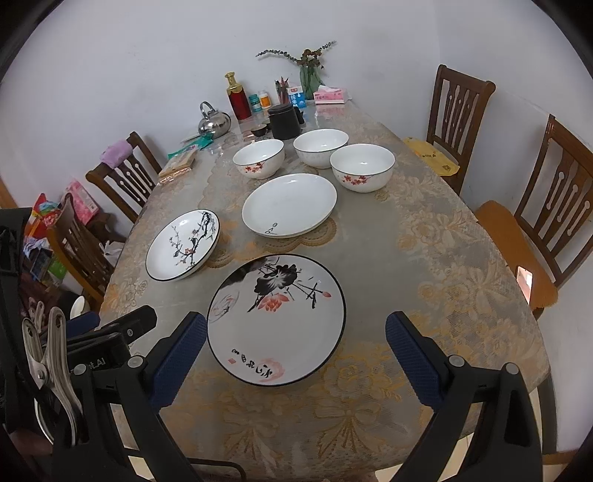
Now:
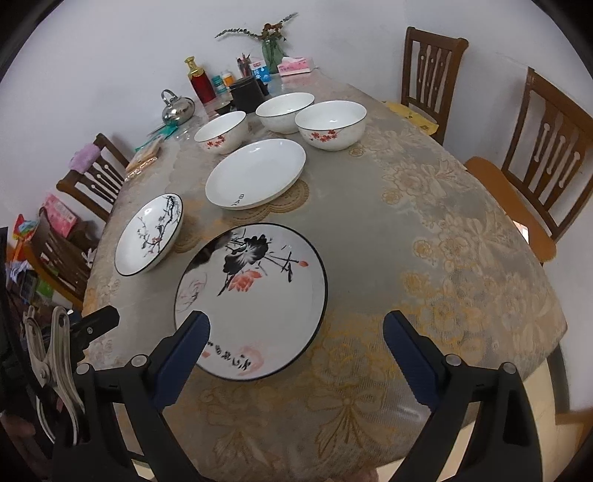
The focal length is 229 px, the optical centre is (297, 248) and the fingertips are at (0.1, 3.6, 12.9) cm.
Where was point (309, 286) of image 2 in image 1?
[329, 315]
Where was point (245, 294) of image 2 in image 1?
[272, 313]
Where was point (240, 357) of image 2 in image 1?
[263, 367]
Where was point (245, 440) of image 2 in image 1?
[255, 438]
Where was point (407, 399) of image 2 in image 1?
[398, 415]
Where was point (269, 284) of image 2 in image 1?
[295, 308]
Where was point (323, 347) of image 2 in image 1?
[334, 366]
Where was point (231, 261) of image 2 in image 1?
[263, 283]
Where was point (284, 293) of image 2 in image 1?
[306, 317]
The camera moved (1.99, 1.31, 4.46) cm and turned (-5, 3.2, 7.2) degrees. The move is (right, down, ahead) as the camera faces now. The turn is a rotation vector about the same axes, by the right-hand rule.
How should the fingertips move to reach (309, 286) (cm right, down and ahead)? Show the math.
In image 1: (329, 315)
Lens distortion: too large to triangulate
Depth ≈ 23.5 cm
Right of the camera = (x − centre x) × depth / focal length = (309 − 297) × 23.5 / 229 = 1.2 cm
Down from the camera = (y − centre y) × depth / focal length = (286 − 248) × 23.5 / 229 = 3.9 cm
Offset = (right, down, depth) − fingertips = (1.2, 3.9, 23.5) − (0.1, 3.6, 12.9) = (1.1, 0.3, 10.6) cm
Between the fingers? no
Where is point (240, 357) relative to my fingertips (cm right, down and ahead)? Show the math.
In image 1: (263, 367)
Lens distortion: too large to triangulate
Depth ≈ 21.1 cm
Right of the camera ≈ -5.8 cm
Down from the camera ≈ 11.2 cm
Offset = (right, down, depth) − fingertips = (-5.8, 11.2, 21.1) − (0.1, 3.6, 12.9) = (-5.9, 7.6, 8.2) cm
Between the fingers? no
